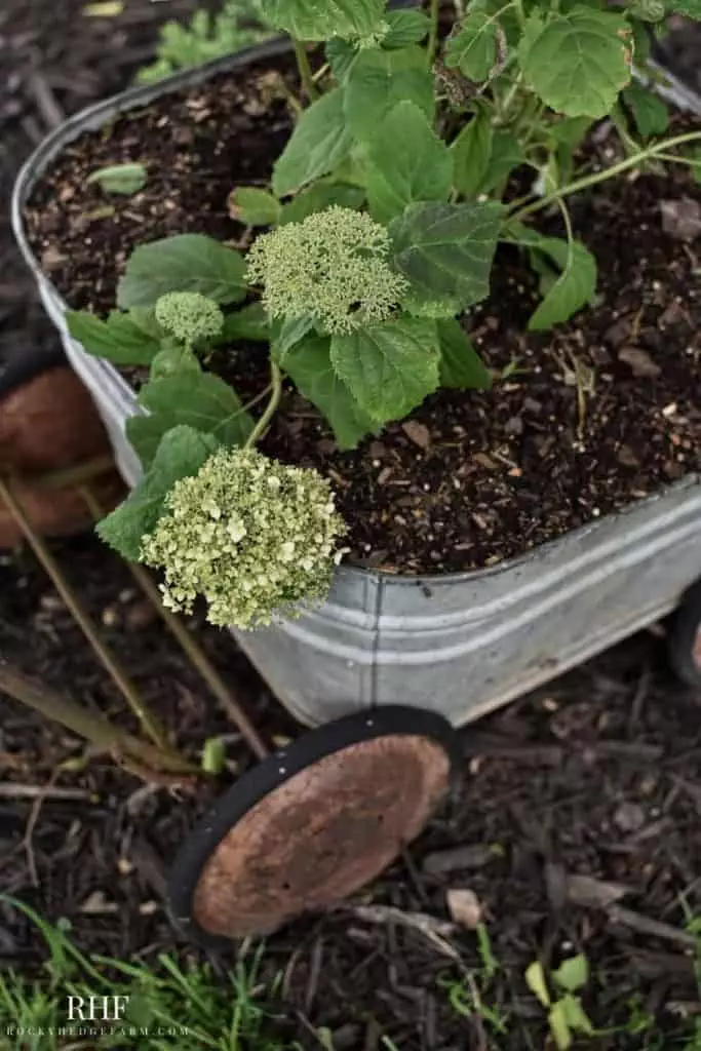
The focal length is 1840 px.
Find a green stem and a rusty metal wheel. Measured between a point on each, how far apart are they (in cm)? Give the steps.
Green stem: at (268, 407), depth: about 117.4 cm
Rusty metal wheel: at (312, 823), depth: about 123.7 cm
Offset in the image plane: about 27.6 cm
Depth offset = 123.7 - 117.4 = 6.3 cm
Straight-line distance = sqrt(offset in the image plane^2 + depth offset^2) = sqrt(27.6^2 + 6.3^2) = 28.3 cm
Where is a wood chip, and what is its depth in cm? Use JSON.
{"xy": [458, 859], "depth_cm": 141.0}
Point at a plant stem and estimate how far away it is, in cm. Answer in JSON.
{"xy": [190, 649], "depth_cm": 131.5}
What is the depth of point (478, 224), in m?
1.078
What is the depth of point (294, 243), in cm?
105.8
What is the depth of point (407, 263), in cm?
107.0
